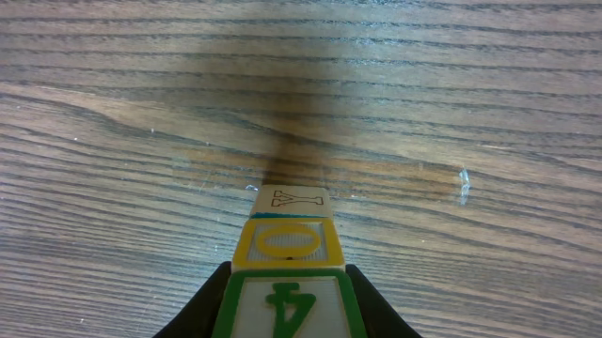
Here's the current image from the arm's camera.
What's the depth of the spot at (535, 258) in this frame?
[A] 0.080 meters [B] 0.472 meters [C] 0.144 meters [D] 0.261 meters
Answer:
C
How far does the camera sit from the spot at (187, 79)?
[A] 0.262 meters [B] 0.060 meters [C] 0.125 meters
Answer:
C
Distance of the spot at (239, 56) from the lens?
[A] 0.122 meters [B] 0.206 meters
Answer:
A
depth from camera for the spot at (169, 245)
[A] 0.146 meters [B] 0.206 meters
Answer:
A
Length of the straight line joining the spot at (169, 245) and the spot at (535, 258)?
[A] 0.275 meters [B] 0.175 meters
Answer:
B
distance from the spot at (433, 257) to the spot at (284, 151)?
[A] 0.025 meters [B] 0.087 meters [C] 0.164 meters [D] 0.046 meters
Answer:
B
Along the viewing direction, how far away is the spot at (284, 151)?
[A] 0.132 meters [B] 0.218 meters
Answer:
A
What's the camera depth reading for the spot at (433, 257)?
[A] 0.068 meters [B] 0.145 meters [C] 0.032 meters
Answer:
B
